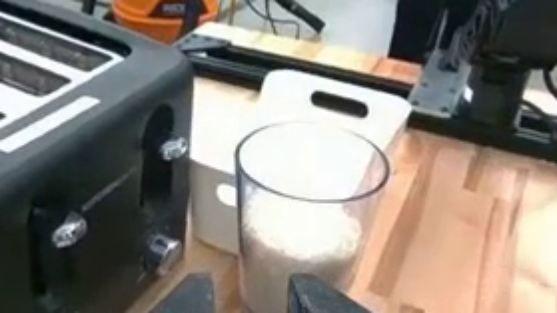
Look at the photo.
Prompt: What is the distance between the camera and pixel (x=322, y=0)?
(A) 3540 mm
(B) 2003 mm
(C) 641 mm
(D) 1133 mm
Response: A

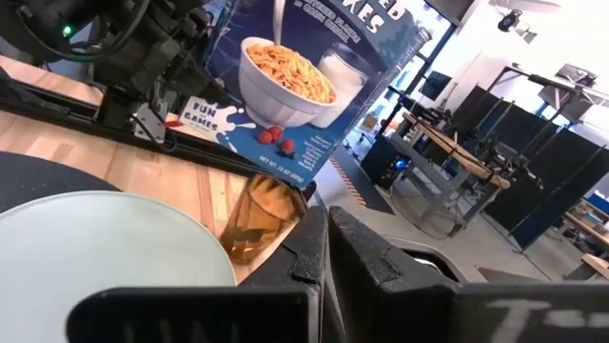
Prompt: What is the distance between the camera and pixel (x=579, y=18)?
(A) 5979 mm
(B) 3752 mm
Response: B

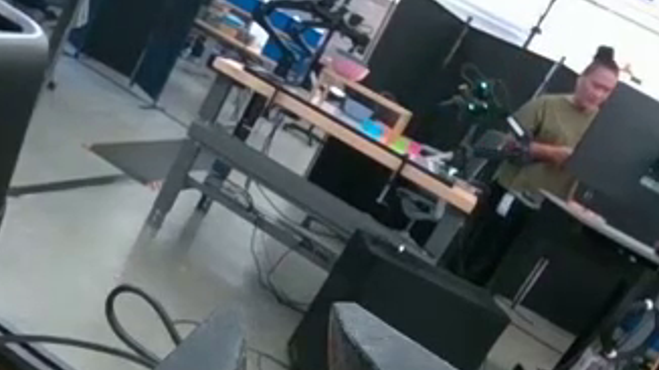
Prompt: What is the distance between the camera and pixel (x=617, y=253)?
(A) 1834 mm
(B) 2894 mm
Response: B

